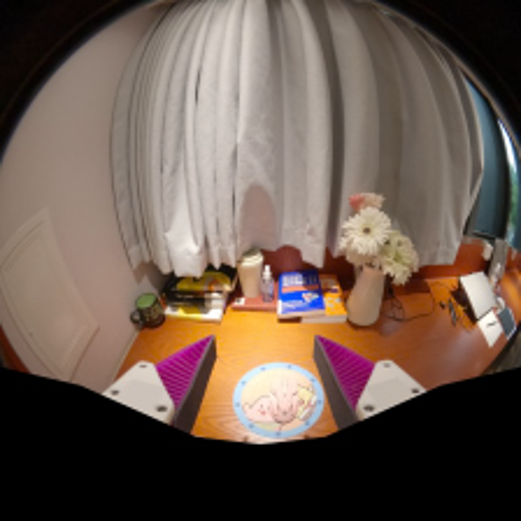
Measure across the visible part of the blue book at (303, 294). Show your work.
Real size ≈ 13.8 cm
Opposite edges: (280, 294), (322, 294)
Size in pixels = 322 − 280 = 42 px
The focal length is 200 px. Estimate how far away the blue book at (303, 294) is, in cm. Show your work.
Depth = focal length × real size / size in pixels = 200 × 13.8 / 42 = 65.7 cm
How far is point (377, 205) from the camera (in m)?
0.424
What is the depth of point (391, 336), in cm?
51.5
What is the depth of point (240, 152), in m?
0.426
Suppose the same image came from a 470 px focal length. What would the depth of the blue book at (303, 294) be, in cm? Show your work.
Depth = focal length × real size / size in pixels = 470 × 13.8 / 42 = 154.4 cm
